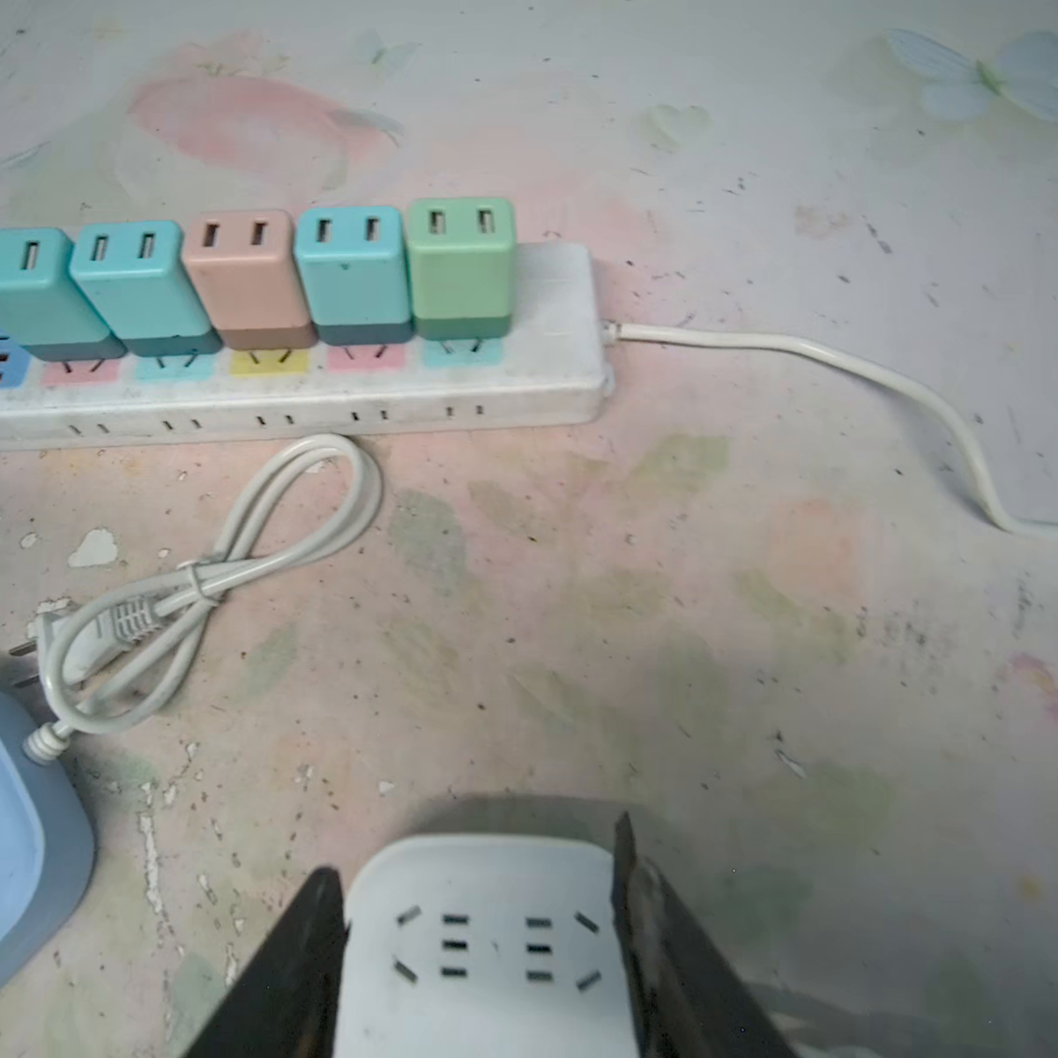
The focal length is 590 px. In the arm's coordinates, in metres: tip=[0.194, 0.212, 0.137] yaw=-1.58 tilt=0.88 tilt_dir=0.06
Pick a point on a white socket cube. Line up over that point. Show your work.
White socket cube: pixel (484, 944)
Going straight down, the gripper lands at: (494, 863)
Error right in the picture ≈ -0.004 m
Error up in the picture ≈ -0.020 m
Picture right, in the arm's axes = (cos(yaw), sin(yaw)) = (cos(-1.58), sin(-1.58)) = (-0.009, -1.000)
Picture up, in the arm's axes = (-sin(yaw), cos(yaw)) = (1.000, -0.009)
Move = error right · picture right + error up · picture up = -0.004 · (-0.009, -1.000) + (-0.020) · (1.000, -0.009) = (-0.020, 0.004) m
Target = tip + move = (0.194, 0.212) + (-0.020, 0.004) = (0.174, 0.216) m
Distance to move = √((-0.020)² + 0.004²) = 0.02040 m
Lined up before the move (within 0.02 m)? 0.02040 ≥ 0.02, so no
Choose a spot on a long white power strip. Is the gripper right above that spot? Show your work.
Long white power strip: pixel (547, 302)
Going straight down, the gripper lands at: (494, 863)
Error right in the picture ≈ 0.028 m
Error up in the picture ≈ 0.211 m
Picture right, in the arm's axes = (cos(yaw), sin(yaw)) = (cos(-1.58), sin(-1.58)) = (-0.009, -1.000)
Picture up, in the arm's axes = (-sin(yaw), cos(yaw)) = (1.000, -0.009)
Move = error right · picture right + error up · picture up = 0.028 · (-0.009, -1.000) + 0.211 · (1.000, -0.009) = (0.211, -0.030) m
Target = tip + move = (0.194, 0.212) + (0.211, -0.030) = (0.405, 0.182) m
Distance to move = √(0.211² + (-0.030)²) = 0.213 m
Lined up (within 0.02 m)? 0.213 ≥ 0.02, so no
